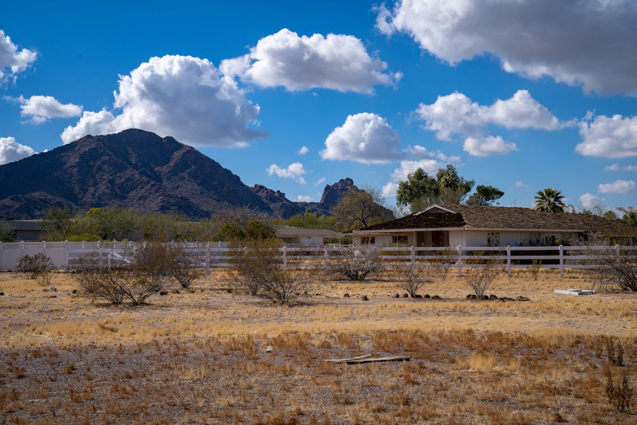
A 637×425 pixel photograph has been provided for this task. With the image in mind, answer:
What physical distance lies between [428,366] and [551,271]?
74.6 feet

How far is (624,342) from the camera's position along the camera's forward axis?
10.2 metres

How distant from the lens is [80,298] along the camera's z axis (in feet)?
61.1

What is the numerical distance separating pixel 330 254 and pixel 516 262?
14.6 meters

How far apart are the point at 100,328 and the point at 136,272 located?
6983 millimetres

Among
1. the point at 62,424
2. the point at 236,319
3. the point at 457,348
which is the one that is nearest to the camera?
the point at 62,424

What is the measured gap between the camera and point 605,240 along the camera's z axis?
21.5 m

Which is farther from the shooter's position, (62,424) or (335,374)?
(335,374)

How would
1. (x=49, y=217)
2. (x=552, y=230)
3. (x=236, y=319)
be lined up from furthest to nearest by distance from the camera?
(x=49, y=217) > (x=552, y=230) > (x=236, y=319)

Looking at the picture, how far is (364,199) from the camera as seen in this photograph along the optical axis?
7294 cm

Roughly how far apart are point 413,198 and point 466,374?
6787cm

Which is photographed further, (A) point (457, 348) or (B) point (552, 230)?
(B) point (552, 230)

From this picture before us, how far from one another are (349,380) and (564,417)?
2.78 meters

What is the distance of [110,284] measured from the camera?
1712 centimetres

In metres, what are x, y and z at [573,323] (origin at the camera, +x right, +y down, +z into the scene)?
(5.69, 2.47, 12.73)

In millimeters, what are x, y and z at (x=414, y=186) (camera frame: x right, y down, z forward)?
(12541, -3376, 74750)

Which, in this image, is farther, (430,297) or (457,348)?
(430,297)

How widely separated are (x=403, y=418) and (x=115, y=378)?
13.8ft

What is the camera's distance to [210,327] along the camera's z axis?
12.6m

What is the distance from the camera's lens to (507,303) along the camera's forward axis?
16.3m

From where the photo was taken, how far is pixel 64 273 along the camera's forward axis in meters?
31.4

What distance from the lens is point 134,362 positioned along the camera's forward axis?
9.06 metres

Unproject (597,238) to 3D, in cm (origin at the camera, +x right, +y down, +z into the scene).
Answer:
(1133, 105, 2316)
